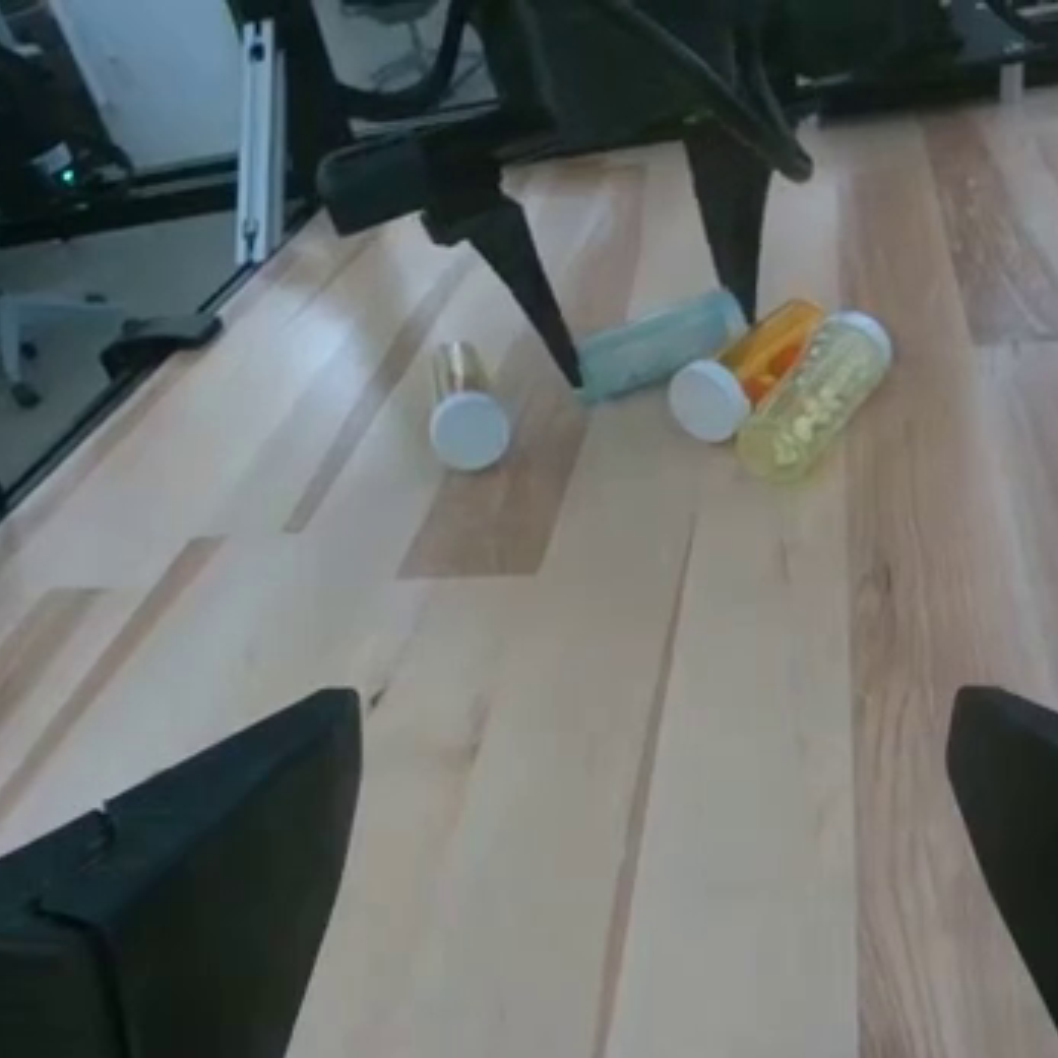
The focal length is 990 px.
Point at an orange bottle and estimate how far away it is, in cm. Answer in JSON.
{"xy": [721, 385], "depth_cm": 31.0}
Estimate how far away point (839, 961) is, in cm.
18.2
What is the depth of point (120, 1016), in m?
0.06
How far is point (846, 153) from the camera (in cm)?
51.0
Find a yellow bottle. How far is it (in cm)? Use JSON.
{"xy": [794, 425], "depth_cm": 30.7}
